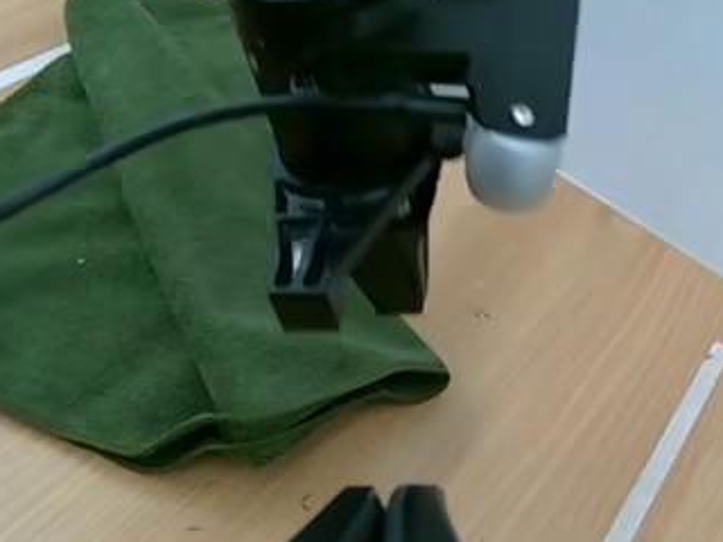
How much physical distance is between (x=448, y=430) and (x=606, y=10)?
0.268 metres

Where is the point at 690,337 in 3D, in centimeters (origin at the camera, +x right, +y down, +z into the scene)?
(20.2, 4.1, 51.8)

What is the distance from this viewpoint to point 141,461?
407 millimetres

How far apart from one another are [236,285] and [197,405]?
0.236 ft

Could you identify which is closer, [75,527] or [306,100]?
[306,100]

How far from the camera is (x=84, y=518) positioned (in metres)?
0.389

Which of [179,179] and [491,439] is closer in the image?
[491,439]

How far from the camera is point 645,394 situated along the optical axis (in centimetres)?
48.2

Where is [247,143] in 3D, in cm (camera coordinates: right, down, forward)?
(-6.5, -7.5, 53.2)

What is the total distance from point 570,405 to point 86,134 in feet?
1.052

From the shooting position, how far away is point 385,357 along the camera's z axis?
0.453 metres

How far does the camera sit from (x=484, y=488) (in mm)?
427

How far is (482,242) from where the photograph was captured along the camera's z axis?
0.541 metres

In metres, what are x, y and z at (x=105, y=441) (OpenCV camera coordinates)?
(-0.110, 0.075, 0.400)

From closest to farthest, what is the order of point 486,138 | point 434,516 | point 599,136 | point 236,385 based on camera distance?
point 434,516 < point 486,138 < point 236,385 < point 599,136

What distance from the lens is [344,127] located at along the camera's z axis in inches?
10.64

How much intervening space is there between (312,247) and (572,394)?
0.803ft

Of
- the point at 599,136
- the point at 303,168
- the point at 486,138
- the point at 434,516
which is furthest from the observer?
the point at 599,136

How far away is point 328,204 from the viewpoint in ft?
0.940

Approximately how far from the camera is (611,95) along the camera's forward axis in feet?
1.777

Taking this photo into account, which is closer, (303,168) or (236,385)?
(303,168)

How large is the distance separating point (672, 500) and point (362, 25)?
31.0 cm

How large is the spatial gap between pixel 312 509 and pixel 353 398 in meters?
0.060
